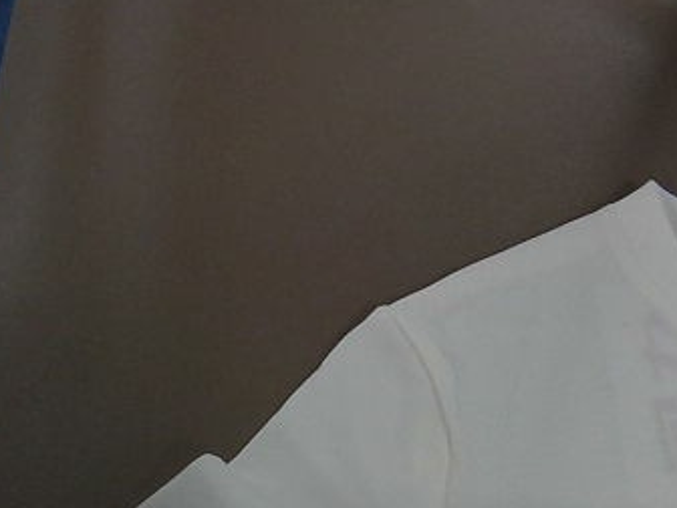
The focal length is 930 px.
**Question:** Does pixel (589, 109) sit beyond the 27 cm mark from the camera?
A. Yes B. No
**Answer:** A. Yes

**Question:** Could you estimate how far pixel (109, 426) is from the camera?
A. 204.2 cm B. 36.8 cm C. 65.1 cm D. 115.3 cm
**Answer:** B. 36.8 cm

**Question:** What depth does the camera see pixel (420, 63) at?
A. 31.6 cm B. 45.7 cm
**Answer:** B. 45.7 cm

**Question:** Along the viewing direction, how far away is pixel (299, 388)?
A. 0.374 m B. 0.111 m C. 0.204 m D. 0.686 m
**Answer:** A. 0.374 m

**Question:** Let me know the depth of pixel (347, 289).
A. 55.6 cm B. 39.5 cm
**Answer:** B. 39.5 cm

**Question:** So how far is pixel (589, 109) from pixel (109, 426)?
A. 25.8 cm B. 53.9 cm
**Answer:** A. 25.8 cm

